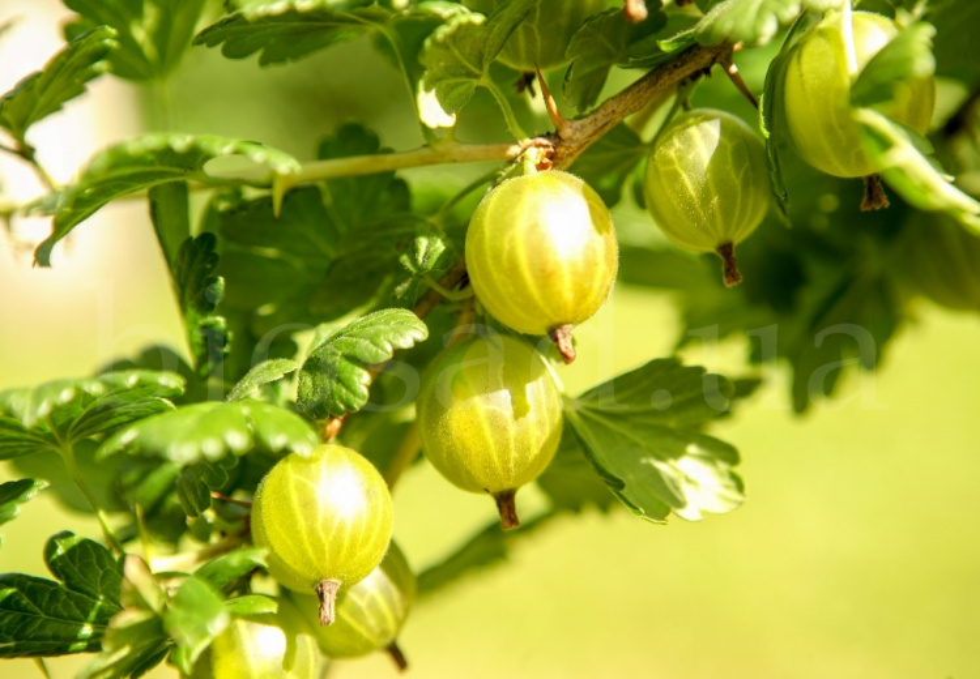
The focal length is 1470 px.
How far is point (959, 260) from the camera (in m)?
0.238
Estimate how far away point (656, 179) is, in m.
0.194
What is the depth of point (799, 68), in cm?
17.5
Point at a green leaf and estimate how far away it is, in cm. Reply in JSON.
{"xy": [161, 170], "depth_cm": 18.2}
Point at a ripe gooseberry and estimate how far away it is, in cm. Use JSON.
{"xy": [490, 417], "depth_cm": 18.5}
